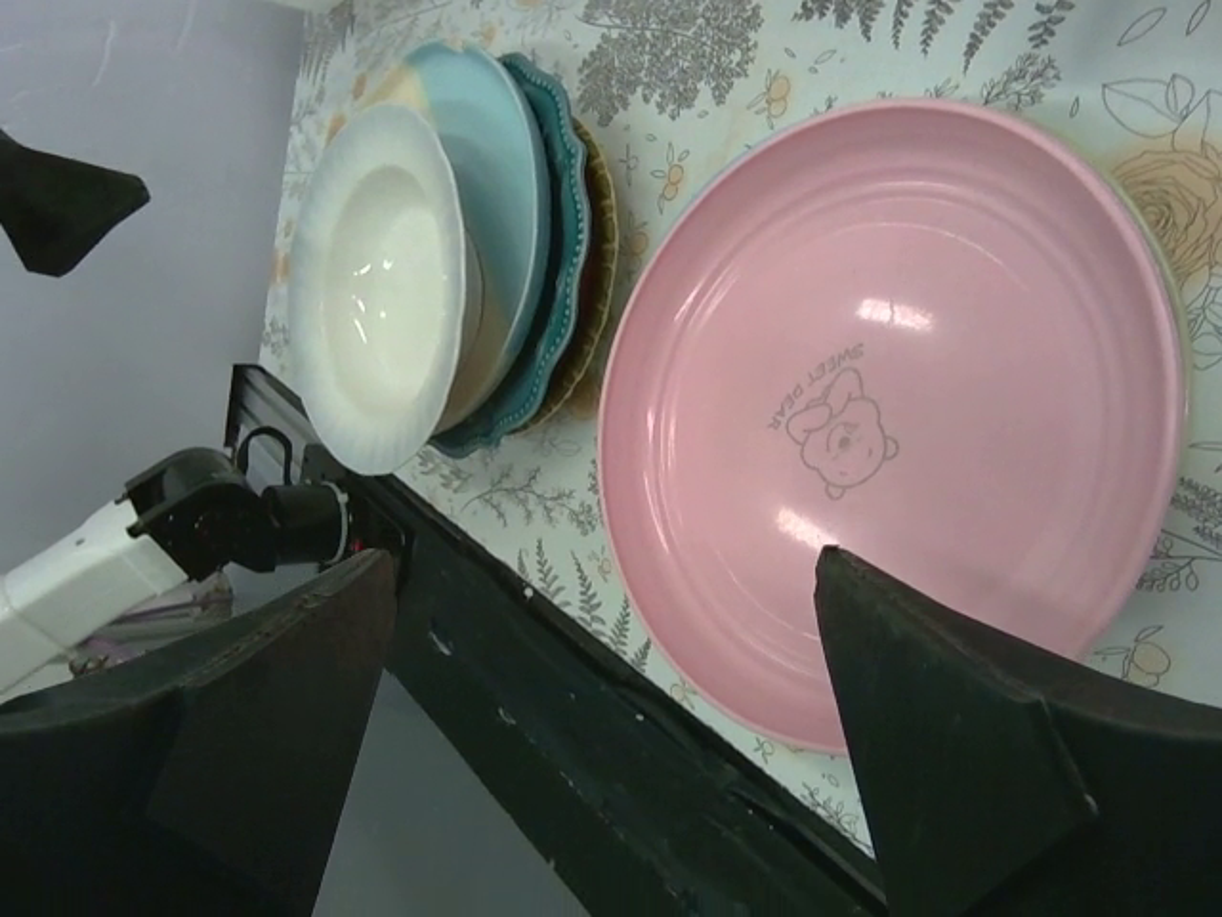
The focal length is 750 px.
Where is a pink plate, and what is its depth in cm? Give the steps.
Location: (898, 348)
Endpoints: (607, 525), (1167, 295)
Size in the image = √((1167 − 607)² + (525 − 295)²) = 605 px
Real size ≈ 19.5 cm
Depth = focal length × real size ÷ size in the image = 750 × 19.5 ÷ 605 = 24.2 cm
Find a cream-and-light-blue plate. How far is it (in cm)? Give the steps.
Location: (478, 109)
Endpoints: (454, 47), (504, 377)
Size in the image = √((504 − 454)² + (377 − 47)²) = 334 px
Real size ≈ 17.2 cm
Depth = focal length × real size ÷ size in the image = 750 × 17.2 ÷ 334 = 38.6 cm
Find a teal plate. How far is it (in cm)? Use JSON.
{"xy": [516, 400], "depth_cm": 36.0}
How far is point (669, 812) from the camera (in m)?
0.353
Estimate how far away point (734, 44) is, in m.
0.326
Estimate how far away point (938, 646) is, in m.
0.093
